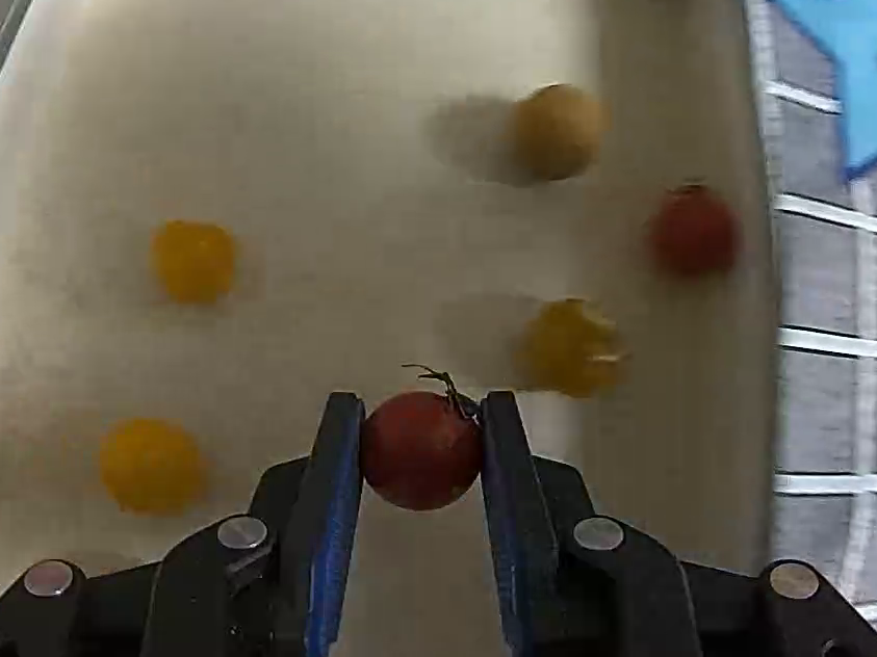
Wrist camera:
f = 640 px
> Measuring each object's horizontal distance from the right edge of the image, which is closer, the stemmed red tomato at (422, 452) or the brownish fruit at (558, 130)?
the brownish fruit
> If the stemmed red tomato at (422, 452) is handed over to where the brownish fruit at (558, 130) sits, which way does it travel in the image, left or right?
right
